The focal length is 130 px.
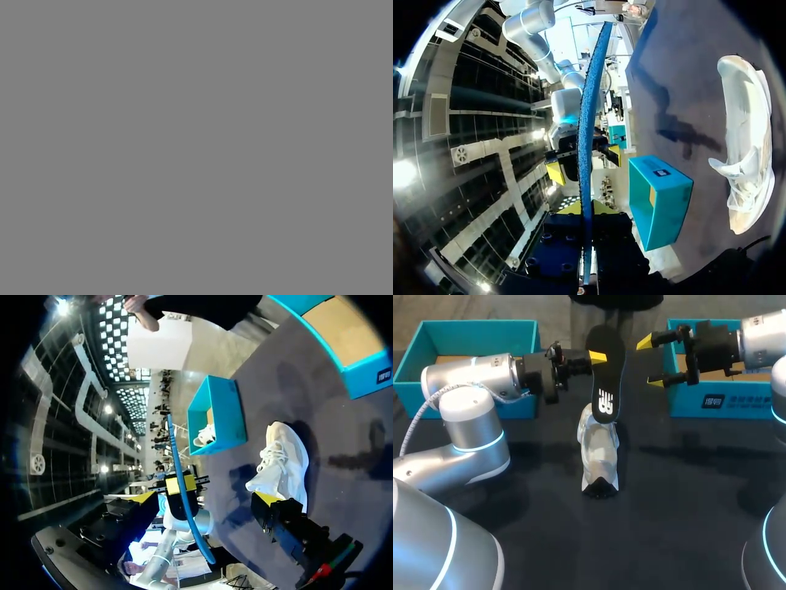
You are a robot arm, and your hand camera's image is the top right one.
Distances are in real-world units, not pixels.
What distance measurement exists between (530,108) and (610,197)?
7119mm

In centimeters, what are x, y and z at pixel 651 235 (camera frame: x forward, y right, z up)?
(33.5, 21.4, -28.6)

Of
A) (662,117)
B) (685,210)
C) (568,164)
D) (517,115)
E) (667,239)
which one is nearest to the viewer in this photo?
(568,164)

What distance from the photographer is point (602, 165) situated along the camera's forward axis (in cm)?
770.2

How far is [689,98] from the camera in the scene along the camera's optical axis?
0.892 feet

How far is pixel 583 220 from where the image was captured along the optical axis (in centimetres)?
7.9

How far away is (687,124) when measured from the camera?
314mm

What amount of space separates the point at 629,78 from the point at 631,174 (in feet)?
2.199

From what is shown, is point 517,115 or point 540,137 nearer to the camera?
point 517,115

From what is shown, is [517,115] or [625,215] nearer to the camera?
[625,215]

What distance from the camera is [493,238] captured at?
9.561 ft

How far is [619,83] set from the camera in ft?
10.990

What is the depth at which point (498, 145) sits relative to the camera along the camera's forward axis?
4330 mm

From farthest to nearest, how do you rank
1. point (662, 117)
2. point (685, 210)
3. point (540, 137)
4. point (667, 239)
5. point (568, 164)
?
point (540, 137)
point (662, 117)
point (667, 239)
point (685, 210)
point (568, 164)

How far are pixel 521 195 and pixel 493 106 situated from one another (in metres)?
4.096

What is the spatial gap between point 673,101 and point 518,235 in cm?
640.3

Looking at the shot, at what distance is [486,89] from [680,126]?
553.0cm

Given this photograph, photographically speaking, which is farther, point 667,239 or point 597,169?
point 597,169

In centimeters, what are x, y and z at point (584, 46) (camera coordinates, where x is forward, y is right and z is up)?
(277.2, -11.2, 291.4)

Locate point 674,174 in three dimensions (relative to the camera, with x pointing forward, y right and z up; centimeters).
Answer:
(37.0, 29.6, -8.3)

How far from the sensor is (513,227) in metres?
4.080

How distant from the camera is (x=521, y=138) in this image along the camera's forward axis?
578.5 centimetres

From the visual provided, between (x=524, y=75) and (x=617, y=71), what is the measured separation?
5.049 metres
